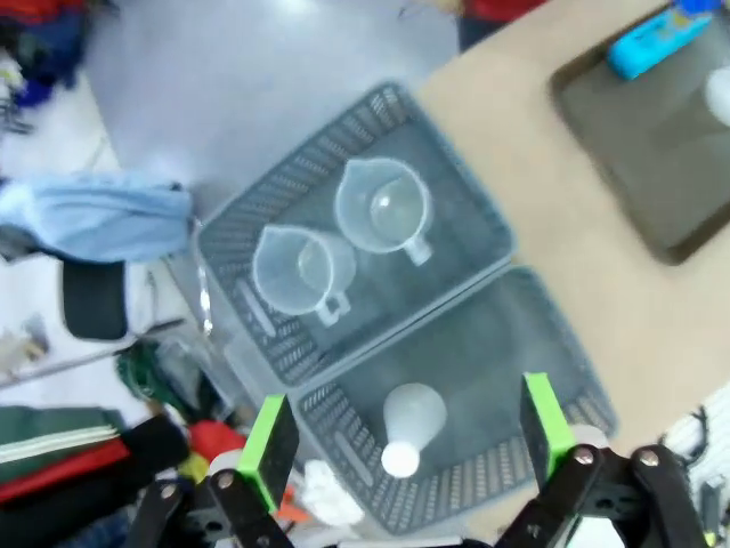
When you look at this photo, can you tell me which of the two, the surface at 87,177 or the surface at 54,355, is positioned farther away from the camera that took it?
The surface at 54,355.
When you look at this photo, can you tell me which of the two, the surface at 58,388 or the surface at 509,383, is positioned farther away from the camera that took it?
The surface at 58,388.
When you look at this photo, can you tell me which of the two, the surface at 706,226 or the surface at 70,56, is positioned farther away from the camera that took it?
The surface at 70,56.
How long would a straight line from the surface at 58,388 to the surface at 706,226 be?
About 2955 millimeters.
